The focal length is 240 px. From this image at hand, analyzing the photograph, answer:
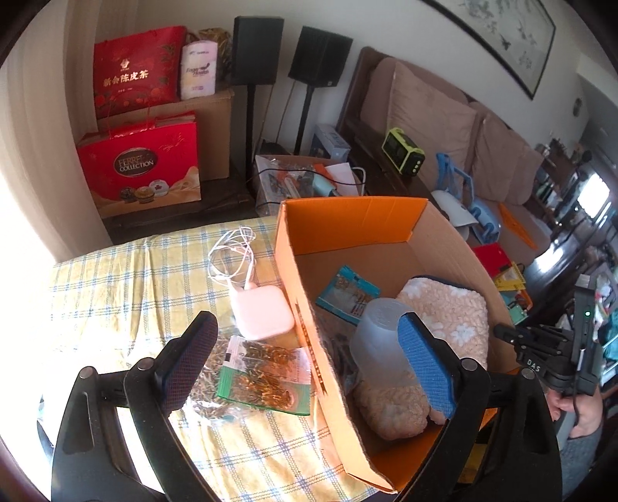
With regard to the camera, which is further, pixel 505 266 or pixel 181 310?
pixel 505 266

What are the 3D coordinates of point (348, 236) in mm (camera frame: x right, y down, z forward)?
(59, -18, 338)

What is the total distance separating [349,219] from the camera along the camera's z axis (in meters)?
0.313

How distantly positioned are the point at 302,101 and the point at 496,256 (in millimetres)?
893

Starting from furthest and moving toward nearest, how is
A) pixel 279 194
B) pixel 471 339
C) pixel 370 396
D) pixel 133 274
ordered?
pixel 279 194, pixel 133 274, pixel 471 339, pixel 370 396

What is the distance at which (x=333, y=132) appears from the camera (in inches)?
37.67

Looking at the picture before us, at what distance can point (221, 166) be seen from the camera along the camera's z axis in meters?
0.659

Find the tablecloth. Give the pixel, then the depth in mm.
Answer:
(128, 278), 248 mm

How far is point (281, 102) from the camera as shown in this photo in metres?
0.846

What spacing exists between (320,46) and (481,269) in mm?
786

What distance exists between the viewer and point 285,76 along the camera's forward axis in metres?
0.761

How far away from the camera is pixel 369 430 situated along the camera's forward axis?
195 mm

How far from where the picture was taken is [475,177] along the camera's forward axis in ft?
3.471

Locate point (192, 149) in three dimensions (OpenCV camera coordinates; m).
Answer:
(-0.271, -0.236, 0.485)

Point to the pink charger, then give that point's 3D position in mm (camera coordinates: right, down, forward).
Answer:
[261,311], at (-49, 68, 251)

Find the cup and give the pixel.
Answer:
[381,340]

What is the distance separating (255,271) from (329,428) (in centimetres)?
21.2

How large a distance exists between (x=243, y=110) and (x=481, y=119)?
1.228 metres

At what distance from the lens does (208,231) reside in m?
0.327

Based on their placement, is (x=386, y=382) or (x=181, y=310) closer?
(x=386, y=382)
